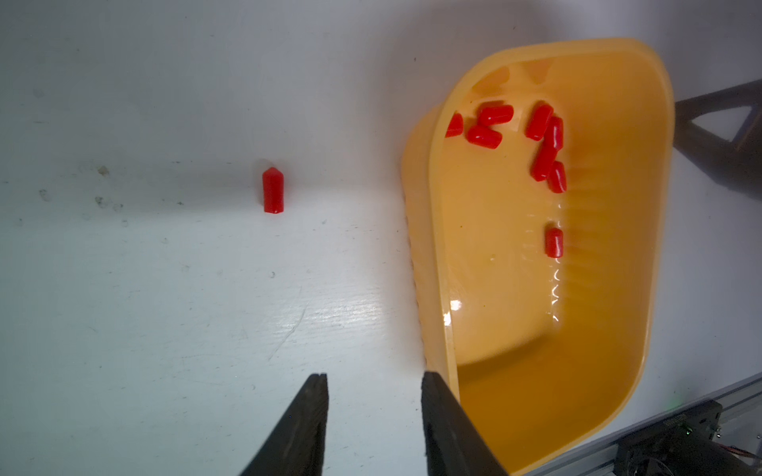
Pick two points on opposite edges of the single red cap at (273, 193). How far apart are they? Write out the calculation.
Real size ≈ 2.5 cm
Opposite edges: (272, 167), (274, 213)
Size in pixels = √((274 − 272)² + (213 − 167)²) = 46 px
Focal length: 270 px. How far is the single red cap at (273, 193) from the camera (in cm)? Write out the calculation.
Depth = focal length × real size ÷ size in pixels = 270 × 2.5 ÷ 46 = 14.7 cm
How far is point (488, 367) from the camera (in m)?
0.24
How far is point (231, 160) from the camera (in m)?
0.15
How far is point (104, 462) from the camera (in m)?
0.16
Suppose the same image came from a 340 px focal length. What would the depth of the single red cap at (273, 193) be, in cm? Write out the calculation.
Depth = focal length × real size ÷ size in pixels = 340 × 2.5 ÷ 46 = 18.5 cm
